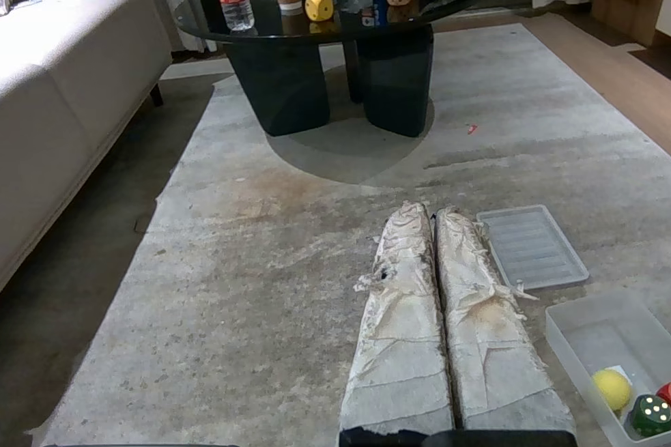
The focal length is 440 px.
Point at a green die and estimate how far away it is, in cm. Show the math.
Position in the image: (650, 417)
Edges: (629, 421), (670, 407)
Size in the image = √((670 − 629)² + (421 − 407)²) = 43 px
True size ≈ 6.4 cm
Distance from the camera = focal length × true size / size in the image = 440 × 6.4 / 43 = 65.5 cm
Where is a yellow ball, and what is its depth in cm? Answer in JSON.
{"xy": [614, 386], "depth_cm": 71.5}
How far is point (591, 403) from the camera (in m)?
0.738
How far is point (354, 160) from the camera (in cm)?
140.9
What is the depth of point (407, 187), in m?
1.276
